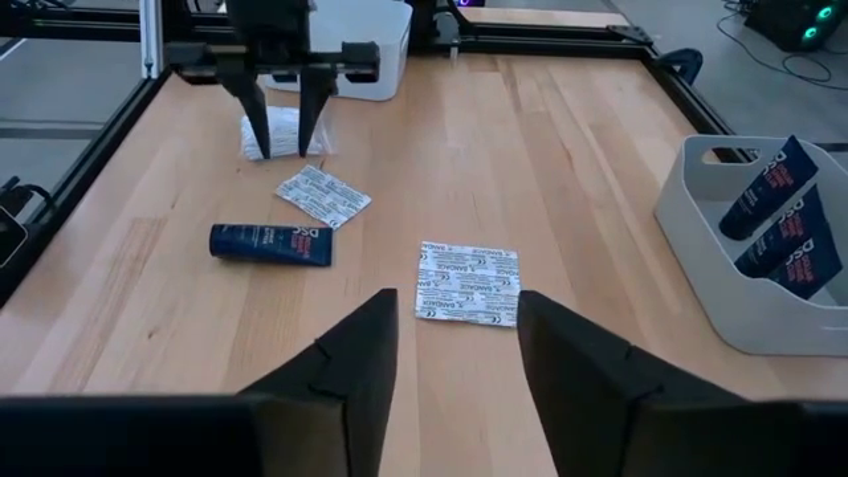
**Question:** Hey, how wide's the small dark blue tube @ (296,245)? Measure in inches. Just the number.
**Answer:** 1.2

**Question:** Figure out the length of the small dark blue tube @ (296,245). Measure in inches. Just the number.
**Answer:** 4.0

